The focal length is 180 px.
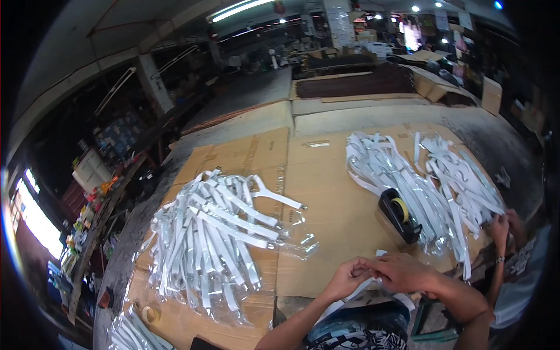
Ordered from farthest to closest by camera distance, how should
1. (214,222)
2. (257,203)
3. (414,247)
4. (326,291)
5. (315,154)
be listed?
(315,154)
(257,203)
(214,222)
(414,247)
(326,291)

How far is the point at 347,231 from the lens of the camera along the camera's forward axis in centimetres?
55.1

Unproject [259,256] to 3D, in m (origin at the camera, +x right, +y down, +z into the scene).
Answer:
(-0.080, 0.258, 0.548)

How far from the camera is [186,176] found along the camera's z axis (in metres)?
1.046

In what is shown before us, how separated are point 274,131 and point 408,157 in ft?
2.643

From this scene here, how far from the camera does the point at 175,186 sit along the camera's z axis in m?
0.995

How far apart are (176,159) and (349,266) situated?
1.432 m

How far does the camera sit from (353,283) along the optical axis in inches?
11.73

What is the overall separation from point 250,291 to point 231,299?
2.77 inches

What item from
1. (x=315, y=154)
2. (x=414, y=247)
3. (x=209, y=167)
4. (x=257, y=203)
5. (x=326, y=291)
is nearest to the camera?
(x=326, y=291)

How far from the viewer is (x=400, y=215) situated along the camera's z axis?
0.448 meters

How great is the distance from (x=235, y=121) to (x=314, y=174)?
39.08 inches

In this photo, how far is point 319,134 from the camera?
984mm

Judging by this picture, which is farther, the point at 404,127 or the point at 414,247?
the point at 404,127

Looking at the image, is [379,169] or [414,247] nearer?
[414,247]

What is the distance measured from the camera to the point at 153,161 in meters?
1.668

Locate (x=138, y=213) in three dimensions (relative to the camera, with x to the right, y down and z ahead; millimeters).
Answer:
(-979, 237, 901)

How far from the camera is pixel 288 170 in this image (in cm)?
83.6

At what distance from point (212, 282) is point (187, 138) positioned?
4.763ft

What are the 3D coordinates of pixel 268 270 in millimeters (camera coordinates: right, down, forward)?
(-45, 289, 505)

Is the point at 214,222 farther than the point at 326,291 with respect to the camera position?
Yes

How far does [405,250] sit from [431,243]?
0.337 ft

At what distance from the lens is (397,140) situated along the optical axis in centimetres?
76.8
